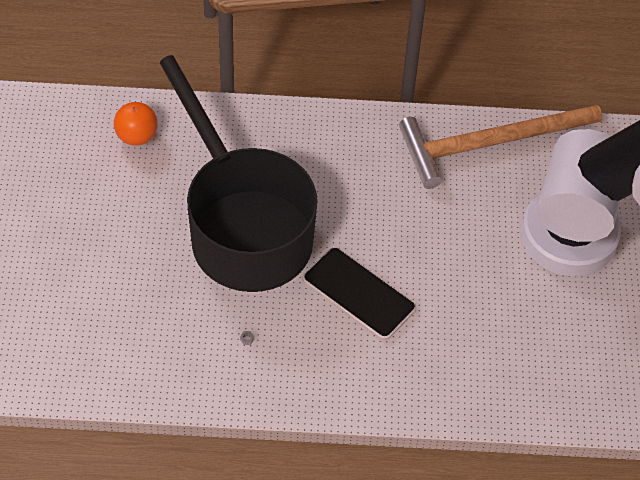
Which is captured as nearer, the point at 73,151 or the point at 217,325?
the point at 217,325

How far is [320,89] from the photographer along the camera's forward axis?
3.45 m

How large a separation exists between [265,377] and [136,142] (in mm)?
402

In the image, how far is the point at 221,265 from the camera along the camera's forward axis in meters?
2.03

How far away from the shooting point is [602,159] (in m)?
1.96

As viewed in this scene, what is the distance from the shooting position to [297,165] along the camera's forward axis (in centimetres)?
207.4

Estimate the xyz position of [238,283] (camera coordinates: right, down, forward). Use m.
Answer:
(-0.107, 0.057, 2.057)

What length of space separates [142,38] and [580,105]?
988 millimetres

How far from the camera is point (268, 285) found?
2.06 m

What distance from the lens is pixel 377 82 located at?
3.47 m

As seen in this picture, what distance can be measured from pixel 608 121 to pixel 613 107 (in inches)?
48.05

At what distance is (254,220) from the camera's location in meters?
2.13

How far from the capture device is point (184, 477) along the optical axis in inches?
114.70

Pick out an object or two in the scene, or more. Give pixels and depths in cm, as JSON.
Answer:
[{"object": "pot", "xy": [246, 207], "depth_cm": 214.4}, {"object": "phone", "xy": [359, 293], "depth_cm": 206.7}]

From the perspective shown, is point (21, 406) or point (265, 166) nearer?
point (21, 406)

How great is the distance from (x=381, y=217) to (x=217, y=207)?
225 mm

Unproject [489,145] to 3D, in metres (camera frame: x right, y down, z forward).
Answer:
(0.240, -0.134, 2.210)
